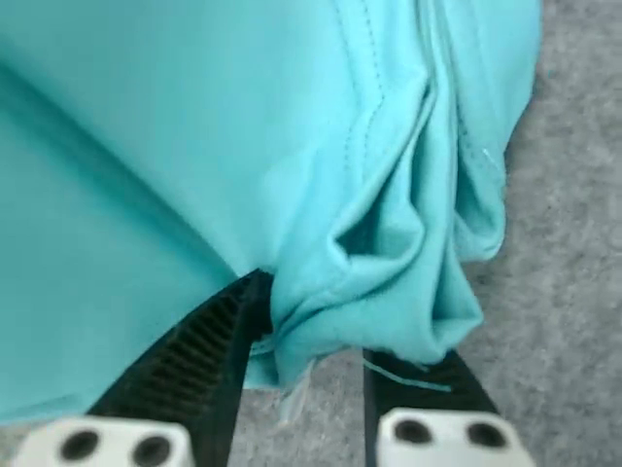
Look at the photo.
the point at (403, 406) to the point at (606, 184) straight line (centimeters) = 9.3
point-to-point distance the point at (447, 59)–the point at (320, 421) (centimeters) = 11.3
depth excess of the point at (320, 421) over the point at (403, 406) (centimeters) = 5.8
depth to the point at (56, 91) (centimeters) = 12.5
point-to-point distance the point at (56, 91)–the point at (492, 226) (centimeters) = 12.5
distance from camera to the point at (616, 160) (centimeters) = 12.6
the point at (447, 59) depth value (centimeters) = 11.0
